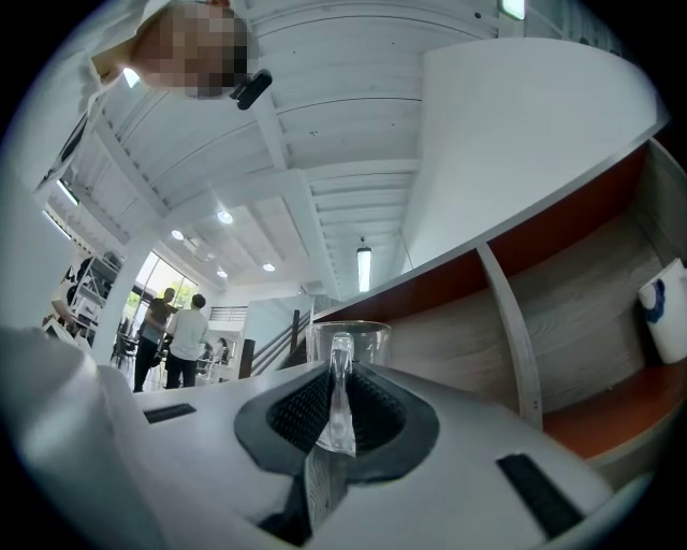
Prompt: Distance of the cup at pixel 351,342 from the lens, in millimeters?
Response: 105 millimeters, roughly.

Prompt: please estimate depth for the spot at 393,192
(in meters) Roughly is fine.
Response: About 1.74 meters from the camera.

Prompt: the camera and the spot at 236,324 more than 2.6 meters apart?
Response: yes

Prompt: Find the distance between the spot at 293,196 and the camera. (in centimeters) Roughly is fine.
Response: 151 centimeters from the camera.

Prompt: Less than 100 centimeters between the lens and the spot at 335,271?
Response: no

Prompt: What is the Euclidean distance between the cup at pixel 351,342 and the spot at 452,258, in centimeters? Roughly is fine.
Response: 13 centimeters or so.

